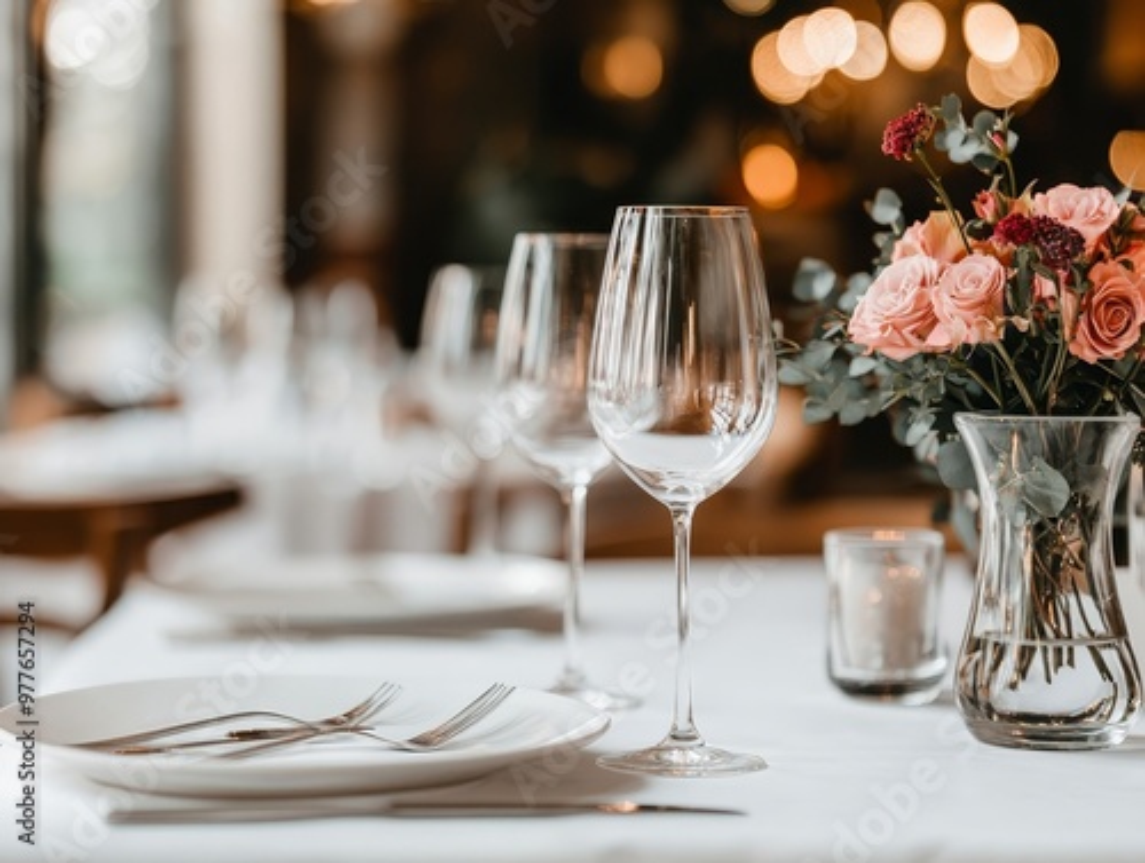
<question>Estimate the camera's range to the wine glass at 681,399.
A: 0.12 m
B: 1.17 m
C: 0.25 m
D: 0.54 m</question>
<answer>B</answer>
<question>Find the depth of the tealight candle.
A: 1.35 m
B: 0.14 m
C: 0.30 m
D: 0.63 m</question>
<answer>A</answer>
<question>whats closer to the camera the silver knife or the white plate at 374,587
A: the white plate
B: the silver knife</question>
<answer>B</answer>
<question>Is the spot at 198,495 nearer to the point the photo was taken from than the spot at 759,410?
A: Yes
B: No</question>
<answer>B</answer>
<question>How far does the spot at 896,674 lie from the point of view of this shot?
A: 2.79 m
B: 1.34 m</question>
<answer>B</answer>
<question>How far is the silver fork at 253,733 from the tealight candle at 885,612?
A: 0.15 m
B: 0.32 m
C: 0.03 m
D: 0.07 m</question>
<answer>B</answer>
